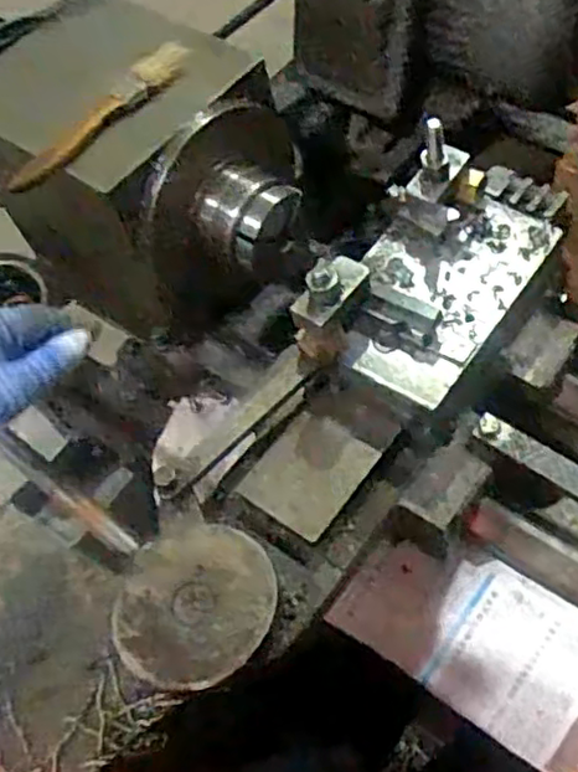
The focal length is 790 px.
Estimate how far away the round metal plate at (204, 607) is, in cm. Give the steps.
Opposite edges: (197, 523), (196, 691)
Actual size across the line of sight ≈ 9.9 cm
Size in the image = sqrt((197 - 196)^2 + (691 - 523)^2) = 168 px
Depth = focal length * actual size / size in the image = 790 * 9.9 / 168 = 46.6 cm
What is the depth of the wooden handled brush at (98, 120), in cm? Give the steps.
Opposite edges: (6, 187), (186, 48)
Actual size across the line of sight ≈ 15.1 cm
Size in the image = sqrt((186 - 6)^2 + (187 - 48)^2) = 227 px
Depth = focal length * actual size / size in the image = 790 * 15.1 / 227 = 52.6 cm
